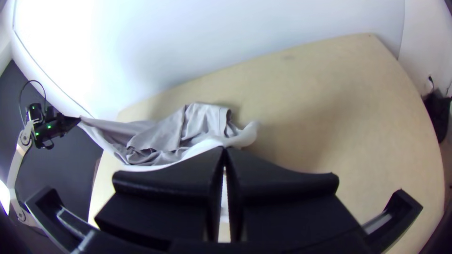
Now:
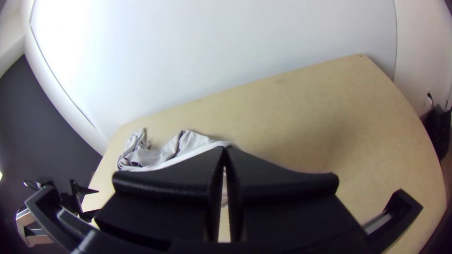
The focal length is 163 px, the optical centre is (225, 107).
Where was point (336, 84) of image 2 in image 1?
[343, 62]
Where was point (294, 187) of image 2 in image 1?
on the gripper
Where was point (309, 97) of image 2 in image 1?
[316, 74]
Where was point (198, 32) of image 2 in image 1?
[193, 8]
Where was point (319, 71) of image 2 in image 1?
[324, 47]
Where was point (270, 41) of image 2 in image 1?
[272, 14]
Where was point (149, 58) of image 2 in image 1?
[141, 40]
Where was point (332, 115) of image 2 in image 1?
[340, 96]
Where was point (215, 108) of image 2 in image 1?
[217, 86]
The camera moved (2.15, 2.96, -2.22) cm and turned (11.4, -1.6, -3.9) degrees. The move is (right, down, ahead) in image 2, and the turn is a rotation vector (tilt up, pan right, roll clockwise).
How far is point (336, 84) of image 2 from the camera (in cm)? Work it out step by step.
In image 1: (343, 62)
Lens distortion: too large to triangulate
Depth ≈ 34.0 cm
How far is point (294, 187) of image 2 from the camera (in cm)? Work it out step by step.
In image 1: it moves with the camera, so can't triangulate
Depth ≈ 3.7 cm
